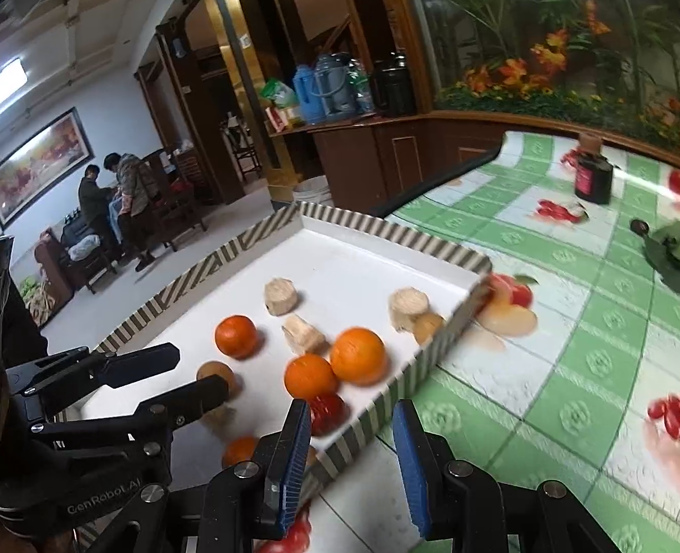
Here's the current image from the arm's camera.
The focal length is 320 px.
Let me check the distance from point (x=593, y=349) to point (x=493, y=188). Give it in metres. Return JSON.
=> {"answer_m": 0.295}
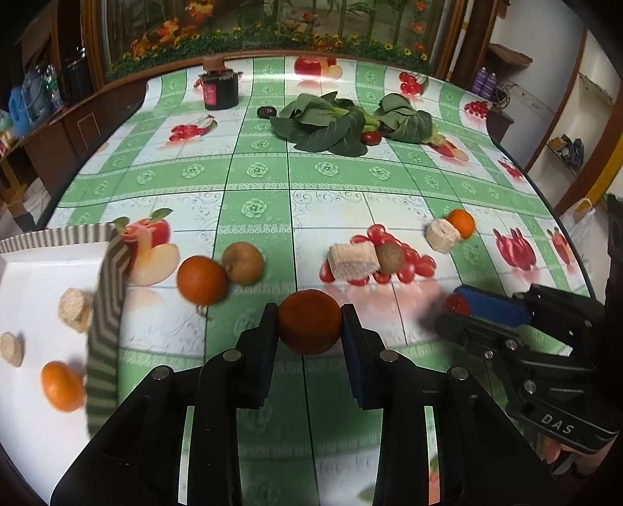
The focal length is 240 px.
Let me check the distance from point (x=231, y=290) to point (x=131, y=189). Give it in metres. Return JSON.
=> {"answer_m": 0.170}
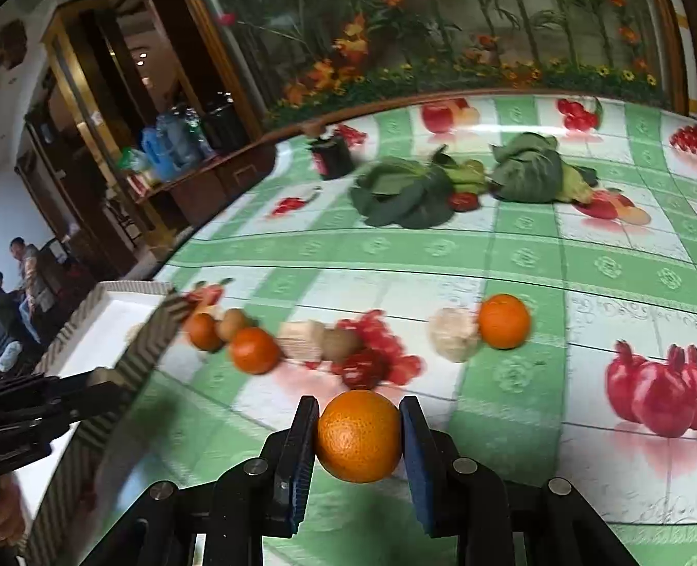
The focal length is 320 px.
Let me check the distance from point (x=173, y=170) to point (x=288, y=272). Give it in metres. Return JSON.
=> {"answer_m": 1.571}
